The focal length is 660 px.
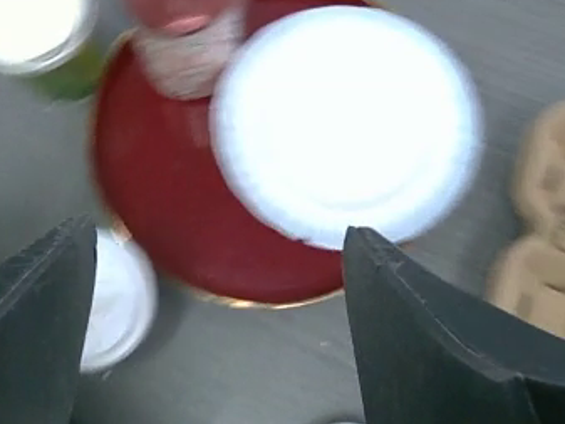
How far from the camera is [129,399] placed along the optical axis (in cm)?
51.9

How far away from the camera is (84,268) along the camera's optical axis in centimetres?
13.4

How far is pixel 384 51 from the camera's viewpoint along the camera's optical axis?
21.63 inches

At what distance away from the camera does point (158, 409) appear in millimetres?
518

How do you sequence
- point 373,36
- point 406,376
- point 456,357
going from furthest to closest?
1. point 373,36
2. point 406,376
3. point 456,357

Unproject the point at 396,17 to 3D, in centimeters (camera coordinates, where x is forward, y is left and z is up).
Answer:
(55.0, -9.6, 16.4)

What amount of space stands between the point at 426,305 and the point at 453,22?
0.55 metres

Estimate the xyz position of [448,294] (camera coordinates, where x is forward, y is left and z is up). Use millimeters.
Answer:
(104, -25, -12)

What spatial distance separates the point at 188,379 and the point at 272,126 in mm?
212

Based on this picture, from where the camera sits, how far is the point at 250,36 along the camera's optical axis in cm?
57.5

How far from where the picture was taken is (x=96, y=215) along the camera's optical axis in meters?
0.55

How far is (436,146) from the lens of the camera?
53.1 centimetres

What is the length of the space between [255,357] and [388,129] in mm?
212

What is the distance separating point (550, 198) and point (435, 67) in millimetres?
136

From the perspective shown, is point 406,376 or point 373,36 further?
point 373,36

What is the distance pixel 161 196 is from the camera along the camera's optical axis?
0.55 metres

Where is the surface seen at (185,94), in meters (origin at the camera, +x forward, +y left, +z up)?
(0.557, 0.084, 0.101)

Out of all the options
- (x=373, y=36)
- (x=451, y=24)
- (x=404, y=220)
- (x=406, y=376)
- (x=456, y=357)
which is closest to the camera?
(x=456, y=357)

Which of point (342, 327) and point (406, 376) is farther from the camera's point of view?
point (342, 327)

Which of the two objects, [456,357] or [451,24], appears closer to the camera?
[456,357]

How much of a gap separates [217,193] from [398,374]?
458 millimetres

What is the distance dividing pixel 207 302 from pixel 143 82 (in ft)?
0.67

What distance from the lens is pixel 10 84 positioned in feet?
1.90
